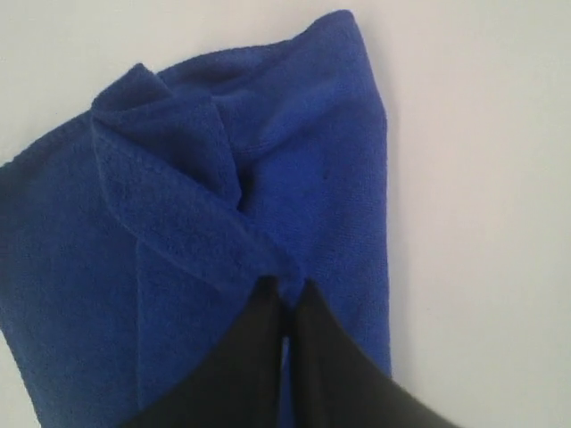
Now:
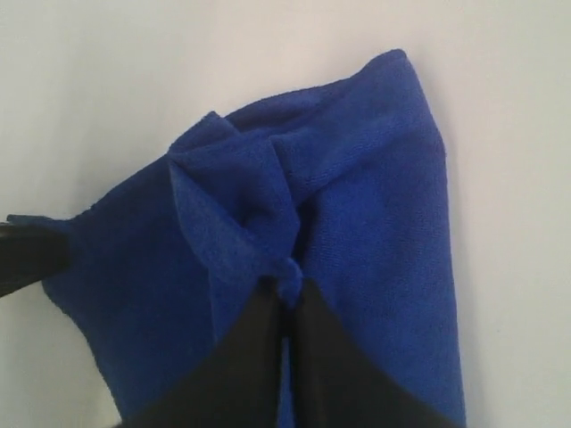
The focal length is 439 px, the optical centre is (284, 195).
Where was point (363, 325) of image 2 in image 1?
hidden
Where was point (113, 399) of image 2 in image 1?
[26, 375]
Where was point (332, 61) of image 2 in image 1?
[275, 18]
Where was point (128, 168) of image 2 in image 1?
[45, 124]
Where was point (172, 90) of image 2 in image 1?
[97, 39]
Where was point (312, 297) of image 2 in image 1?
on the gripper
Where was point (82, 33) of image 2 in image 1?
out of view
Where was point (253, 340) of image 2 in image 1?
on the gripper
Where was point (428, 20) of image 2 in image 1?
out of view
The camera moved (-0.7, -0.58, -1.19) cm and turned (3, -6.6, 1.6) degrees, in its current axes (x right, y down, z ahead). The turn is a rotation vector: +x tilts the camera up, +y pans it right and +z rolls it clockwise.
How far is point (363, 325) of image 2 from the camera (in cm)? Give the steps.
Match in image 1: hidden, so can't triangulate
Depth by eye ≈ 20.1 cm
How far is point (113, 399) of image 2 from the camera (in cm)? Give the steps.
Match in image 1: (26, 375)
Lens distortion: small
Without the rotation = (26, 375) rotated by (-3, 6.6, -1.6) degrees = (90, 397)
Disparity in x = 90 - 113 = -23 px
Pixels from centre = 90 - 284 = -194 px
Depth = (focal length · move right - pixels from centre · move ahead) / disparity = (439 · (-0.7) - (-194) · (-1.19)) / (-23) = (-307.3 - 230.86) / (-23) = -538.16 / (-23) = 23.4 cm
